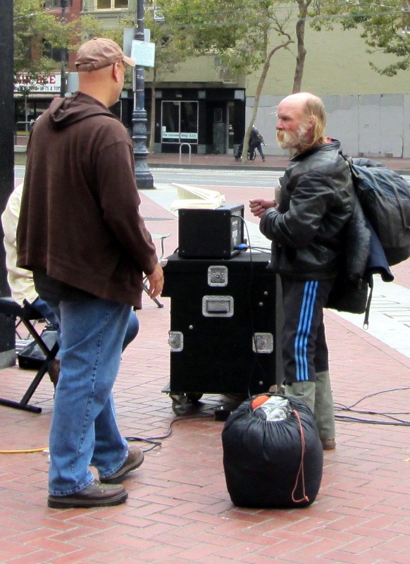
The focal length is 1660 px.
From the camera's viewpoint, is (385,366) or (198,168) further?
(198,168)

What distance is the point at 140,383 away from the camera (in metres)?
12.1

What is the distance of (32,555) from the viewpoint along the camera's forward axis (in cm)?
662

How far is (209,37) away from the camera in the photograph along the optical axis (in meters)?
76.1

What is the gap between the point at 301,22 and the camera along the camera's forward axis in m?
68.2

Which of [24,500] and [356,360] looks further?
[356,360]

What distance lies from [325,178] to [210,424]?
2322 millimetres

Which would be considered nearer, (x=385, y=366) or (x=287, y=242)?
(x=287, y=242)

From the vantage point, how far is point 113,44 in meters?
7.55

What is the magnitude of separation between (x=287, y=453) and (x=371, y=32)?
6175 cm

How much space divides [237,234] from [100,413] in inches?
120

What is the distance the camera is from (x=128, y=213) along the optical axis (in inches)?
274

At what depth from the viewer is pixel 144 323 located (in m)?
16.4

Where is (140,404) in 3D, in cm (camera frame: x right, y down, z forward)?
(-43, 81, 1105)

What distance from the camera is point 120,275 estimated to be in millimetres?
7261

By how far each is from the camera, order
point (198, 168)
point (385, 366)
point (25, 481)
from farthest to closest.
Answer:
point (198, 168) > point (385, 366) > point (25, 481)

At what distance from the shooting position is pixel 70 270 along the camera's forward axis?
7.11 metres

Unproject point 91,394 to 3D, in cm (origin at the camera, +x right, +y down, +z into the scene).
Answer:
(-50, 50, 742)

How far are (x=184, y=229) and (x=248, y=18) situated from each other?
63040mm

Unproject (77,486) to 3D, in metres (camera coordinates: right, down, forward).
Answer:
(-0.58, 0.93, 7.55)

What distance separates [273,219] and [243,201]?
2963 cm

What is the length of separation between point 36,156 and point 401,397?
4.70m

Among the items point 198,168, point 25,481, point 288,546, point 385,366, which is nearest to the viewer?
point 288,546
